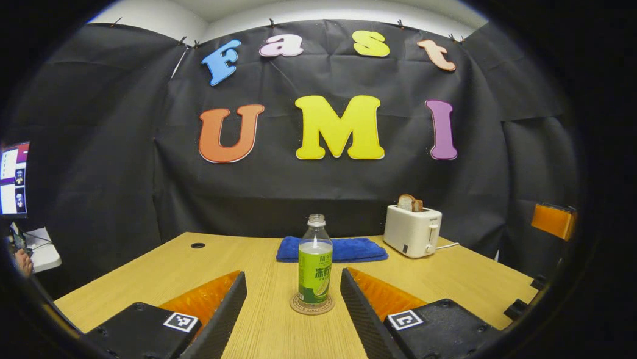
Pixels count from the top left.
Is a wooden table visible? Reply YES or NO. YES.
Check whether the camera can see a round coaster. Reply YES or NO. YES.
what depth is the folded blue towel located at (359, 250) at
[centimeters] 53.3
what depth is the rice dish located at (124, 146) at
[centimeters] No rice dish in this image.
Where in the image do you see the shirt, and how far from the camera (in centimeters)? No shirt in view.
